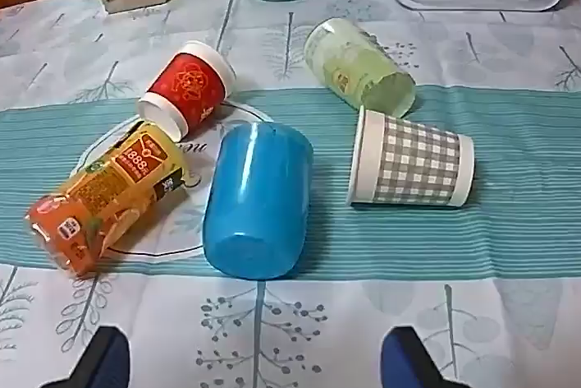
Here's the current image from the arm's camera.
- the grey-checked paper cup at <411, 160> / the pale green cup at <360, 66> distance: 5 inches
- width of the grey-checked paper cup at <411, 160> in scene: 2 inches
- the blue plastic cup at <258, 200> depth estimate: 13 inches
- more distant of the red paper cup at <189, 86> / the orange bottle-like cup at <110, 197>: the red paper cup
